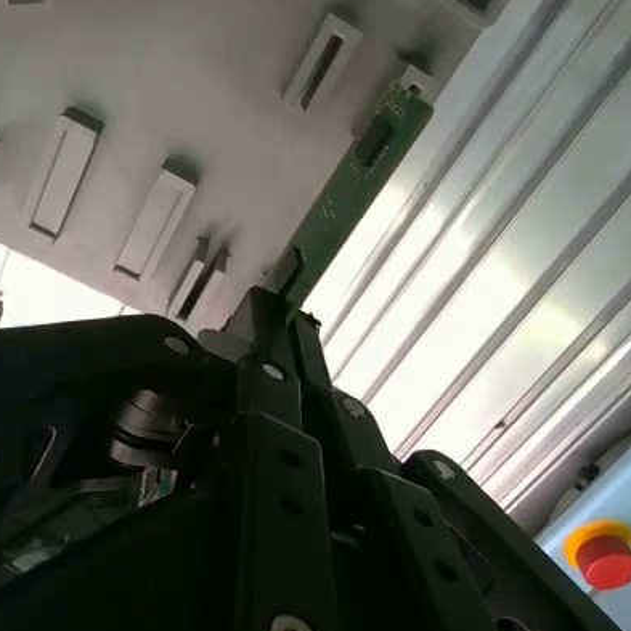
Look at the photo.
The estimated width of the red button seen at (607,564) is 2.7 cm.
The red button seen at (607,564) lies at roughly 33.1 cm from the camera.
